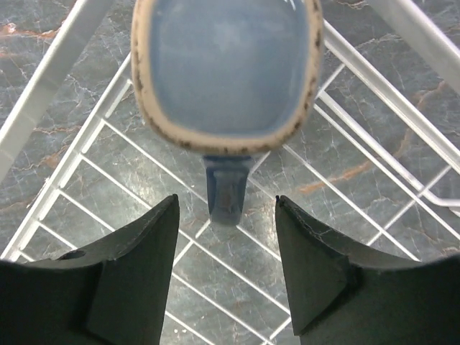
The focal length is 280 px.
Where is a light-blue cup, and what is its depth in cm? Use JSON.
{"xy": [226, 70], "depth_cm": 6.2}
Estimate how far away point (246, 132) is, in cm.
6.6
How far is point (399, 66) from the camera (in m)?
0.186
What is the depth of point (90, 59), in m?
0.191
